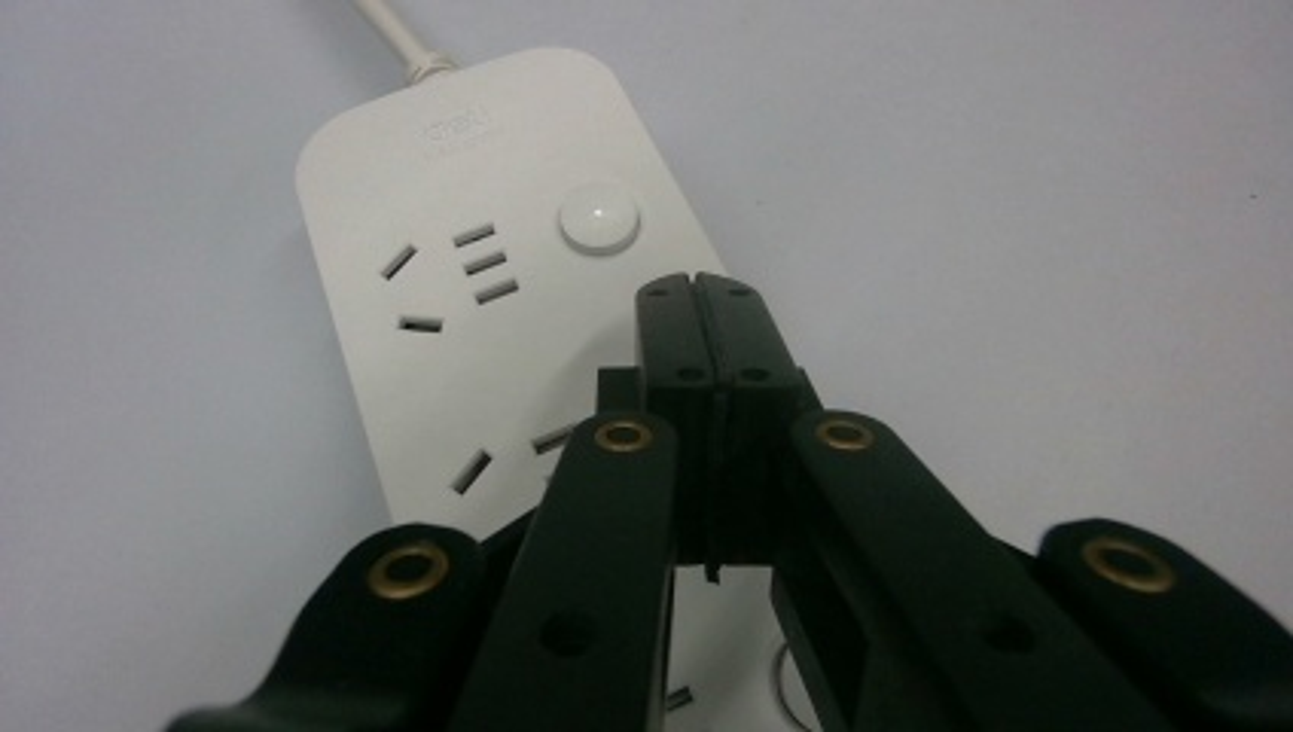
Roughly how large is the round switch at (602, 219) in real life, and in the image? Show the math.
Real span ≈ 1.5 cm
Edges: (559, 219), (638, 219)
Apparent span = 638 - 559 = 79 px
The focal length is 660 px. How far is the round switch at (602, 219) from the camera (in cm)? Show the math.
Depth = focal length × real span / apparent span = 660 × 1.5 / 79 = 12.5 cm
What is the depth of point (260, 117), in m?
0.175
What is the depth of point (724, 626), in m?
0.094
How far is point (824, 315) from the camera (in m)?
0.150
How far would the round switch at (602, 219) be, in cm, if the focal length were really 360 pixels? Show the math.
Depth = focal length × real span / apparent span = 360 × 1.5 / 79 = 6.8 cm
